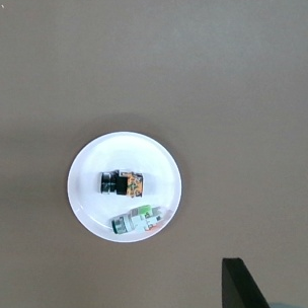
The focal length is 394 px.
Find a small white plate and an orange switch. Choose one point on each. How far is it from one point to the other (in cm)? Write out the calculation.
Small white plate: at (84, 204), depth ≈ 65.2 cm
Orange switch: at (122, 181), depth ≈ 62.4 cm
Gap across the image ≈ 7.5 cm
Depth gap = 65.2 - 62.4 = 2.8 cm
Distance = sqrt(gap across the image^2 + depth gap^2) = sqrt(7.5^2 + 2.8^2) = 8.0 cm
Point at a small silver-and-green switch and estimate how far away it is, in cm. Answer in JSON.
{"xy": [135, 223], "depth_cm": 63.2}
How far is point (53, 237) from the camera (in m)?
0.664
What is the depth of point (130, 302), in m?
0.676
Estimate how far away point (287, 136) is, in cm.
63.5
